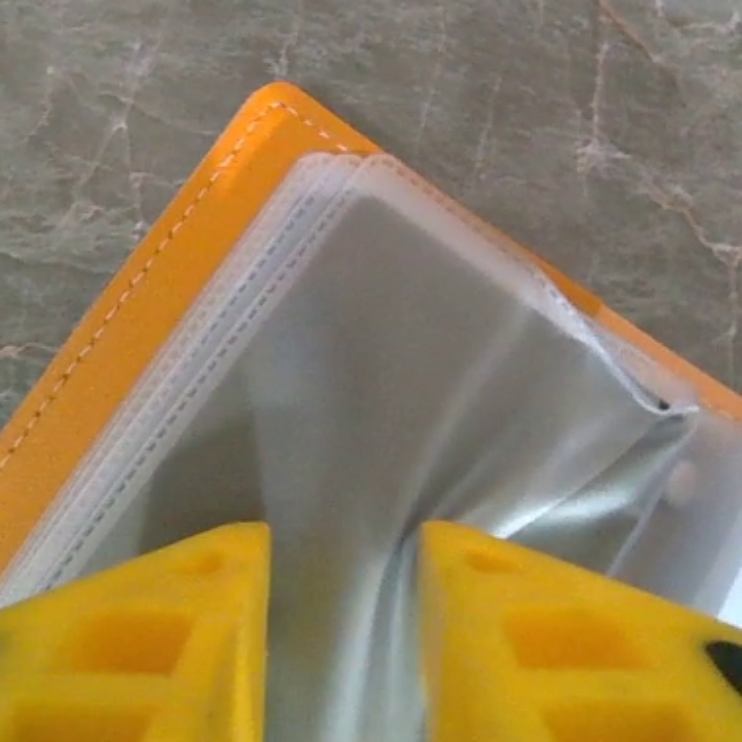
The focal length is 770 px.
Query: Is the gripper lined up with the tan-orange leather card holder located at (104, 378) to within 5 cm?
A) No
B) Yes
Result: B) Yes
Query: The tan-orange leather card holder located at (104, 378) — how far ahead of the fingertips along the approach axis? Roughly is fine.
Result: 2 cm
